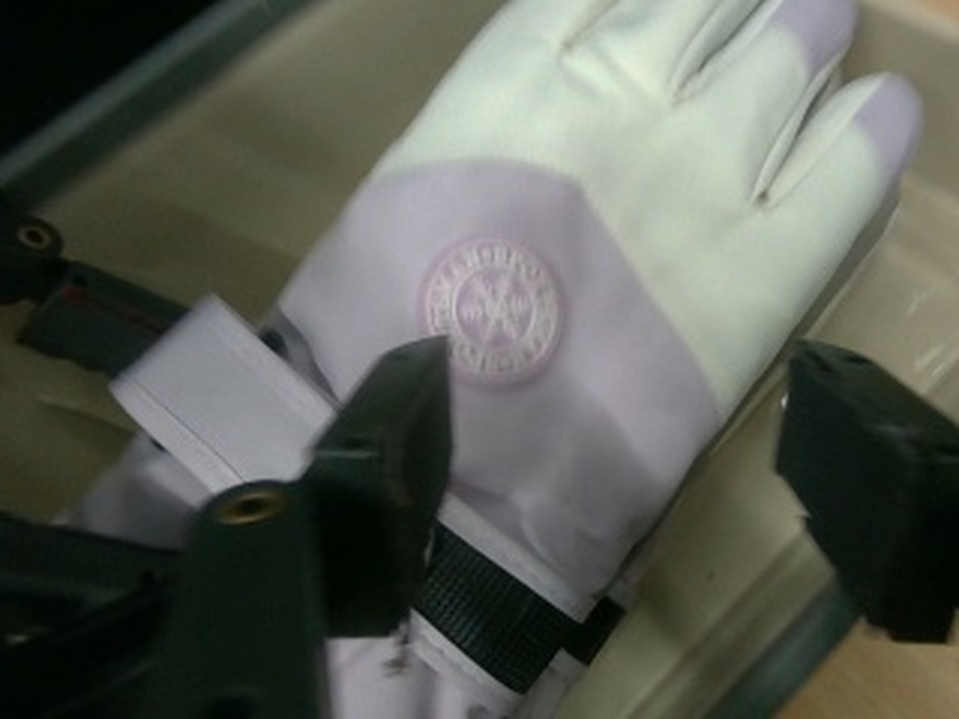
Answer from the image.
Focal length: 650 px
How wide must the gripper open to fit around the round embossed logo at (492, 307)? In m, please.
Something like 0.028 m.
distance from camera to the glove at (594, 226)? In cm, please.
Around 13.9 cm.
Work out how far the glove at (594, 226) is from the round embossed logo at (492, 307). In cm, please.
Somewhere around 2.8 cm.
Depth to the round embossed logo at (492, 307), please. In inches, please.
I'd say 5.2 in.
